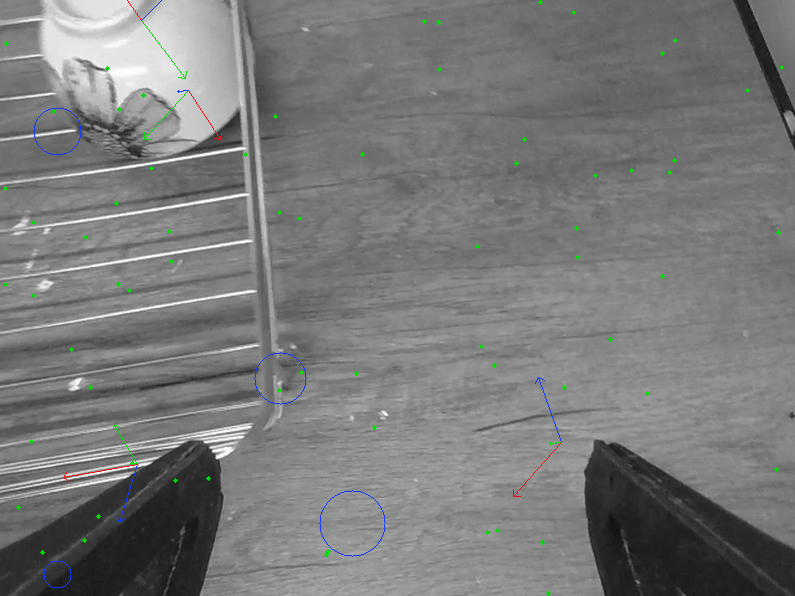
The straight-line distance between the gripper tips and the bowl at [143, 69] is 9.9 inches.
